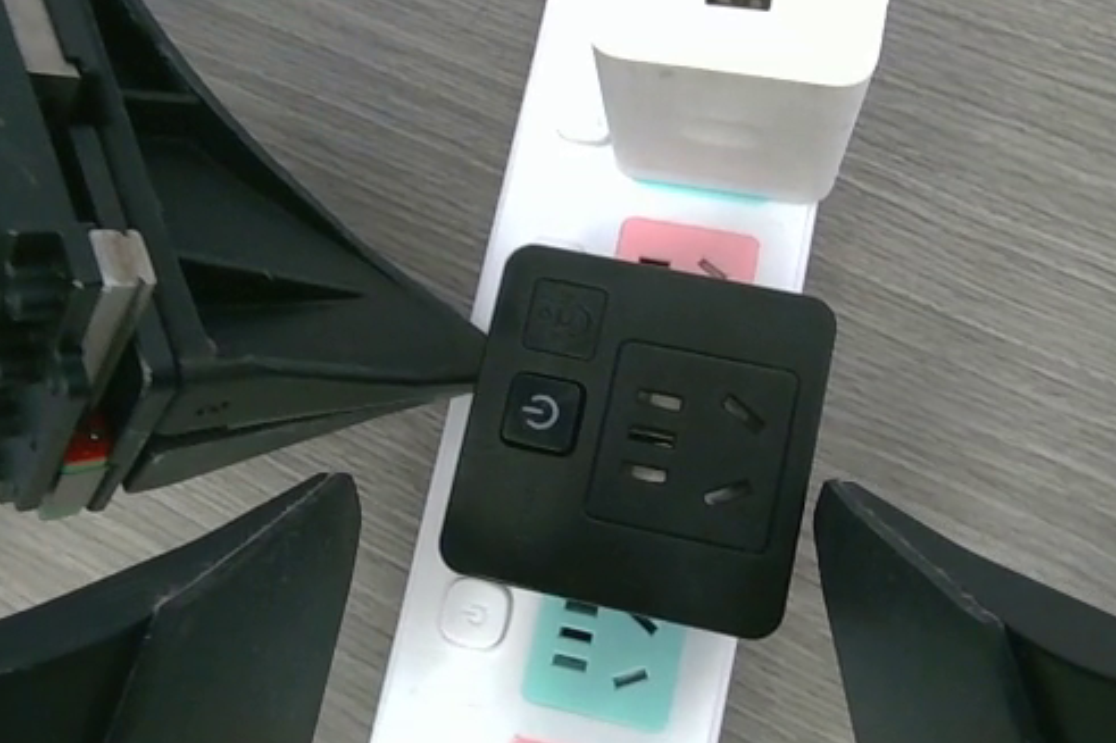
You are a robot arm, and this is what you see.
Query: Suppose the white adapter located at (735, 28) gets bumped leftward in the photo. Does that move it toward the centre?
Result: Yes.
Query: After mirroring the image left-to-right, which would appear higher, the white adapter or the black plug?
Result: The white adapter.
Query: To set a sponge in the opposite half of the image from the white adapter, should the robot put it in the left or right half?
Result: Left.
